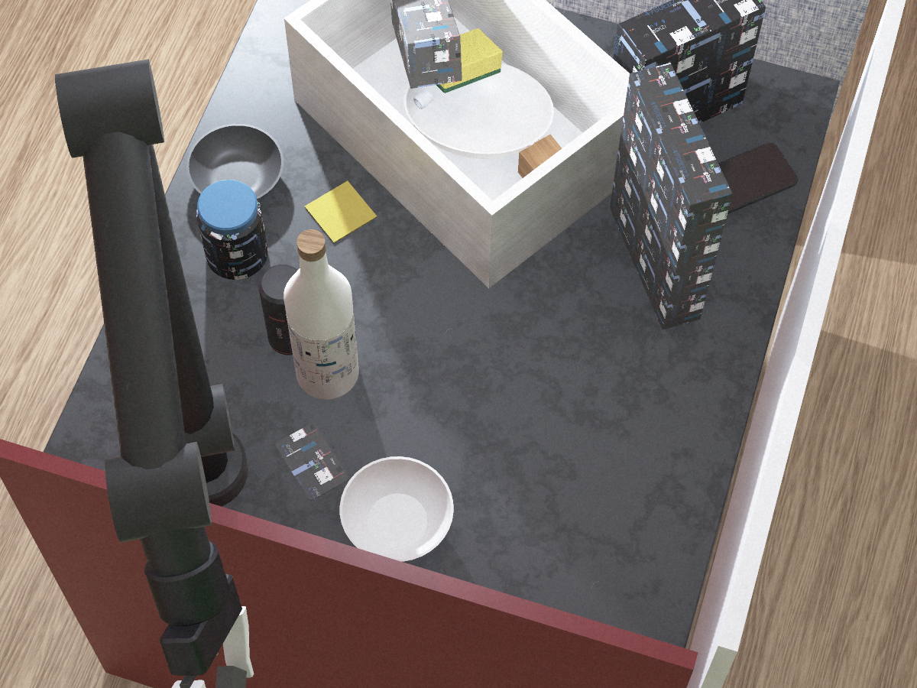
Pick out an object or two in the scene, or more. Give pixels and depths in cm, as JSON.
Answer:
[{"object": "tile", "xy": [341, 212], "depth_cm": 228.0}]

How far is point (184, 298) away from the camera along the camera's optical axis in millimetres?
1796

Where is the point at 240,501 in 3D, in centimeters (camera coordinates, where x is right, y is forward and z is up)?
(-25.4, 209.6, -18.3)

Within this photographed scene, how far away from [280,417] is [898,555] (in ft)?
3.637

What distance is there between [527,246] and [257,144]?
0.379 metres

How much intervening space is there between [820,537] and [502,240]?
90.9 centimetres

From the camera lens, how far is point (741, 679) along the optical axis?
2.675 metres

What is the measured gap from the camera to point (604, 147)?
2177mm

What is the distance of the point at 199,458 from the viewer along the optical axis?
1.612 meters

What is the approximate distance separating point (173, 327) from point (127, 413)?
0.804 ft

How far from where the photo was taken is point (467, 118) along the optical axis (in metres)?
2.332

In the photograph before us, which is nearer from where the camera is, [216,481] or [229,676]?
[229,676]

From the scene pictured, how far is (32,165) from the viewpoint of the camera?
10.155 ft

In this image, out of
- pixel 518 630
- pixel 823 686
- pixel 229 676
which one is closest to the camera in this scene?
pixel 229 676

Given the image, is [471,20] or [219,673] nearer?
[219,673]

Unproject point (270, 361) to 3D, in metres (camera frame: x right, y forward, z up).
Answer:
(-0.227, 2.183, -0.021)

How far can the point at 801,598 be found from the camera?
2735mm

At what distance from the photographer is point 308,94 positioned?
7.580 ft
